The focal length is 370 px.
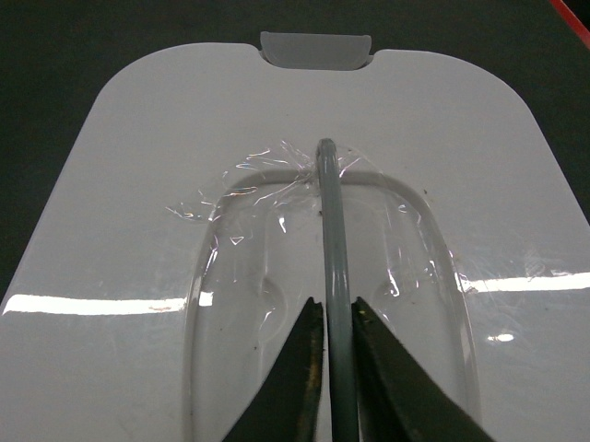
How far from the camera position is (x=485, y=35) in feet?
1.80

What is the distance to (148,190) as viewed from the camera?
15.1 cm

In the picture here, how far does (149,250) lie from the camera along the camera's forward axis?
0.449 feet

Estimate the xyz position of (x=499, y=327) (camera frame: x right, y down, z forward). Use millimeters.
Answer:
(68, 33, 127)

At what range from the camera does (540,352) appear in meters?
0.12

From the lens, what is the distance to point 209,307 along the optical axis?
12.9 cm

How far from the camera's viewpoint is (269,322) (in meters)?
0.13

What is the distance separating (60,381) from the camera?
0.11 meters

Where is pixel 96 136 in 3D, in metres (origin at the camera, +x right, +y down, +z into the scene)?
(-0.091, -0.043, 0.166)

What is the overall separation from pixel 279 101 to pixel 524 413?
0.16m

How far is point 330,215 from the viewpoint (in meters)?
0.10

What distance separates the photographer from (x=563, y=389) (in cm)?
11.8

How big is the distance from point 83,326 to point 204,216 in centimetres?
5.5

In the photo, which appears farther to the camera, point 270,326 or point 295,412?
point 270,326

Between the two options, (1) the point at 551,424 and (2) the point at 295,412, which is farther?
(1) the point at 551,424

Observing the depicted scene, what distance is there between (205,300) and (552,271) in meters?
0.13

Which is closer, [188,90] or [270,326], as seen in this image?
[270,326]

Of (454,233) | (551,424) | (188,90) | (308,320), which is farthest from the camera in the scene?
(188,90)

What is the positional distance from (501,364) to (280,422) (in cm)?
9.3

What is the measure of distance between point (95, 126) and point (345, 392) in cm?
15.9

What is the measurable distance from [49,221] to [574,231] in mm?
208

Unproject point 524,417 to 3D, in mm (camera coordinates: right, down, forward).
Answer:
(69, 57, 114)

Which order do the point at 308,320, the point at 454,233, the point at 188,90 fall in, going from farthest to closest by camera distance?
1. the point at 188,90
2. the point at 454,233
3. the point at 308,320
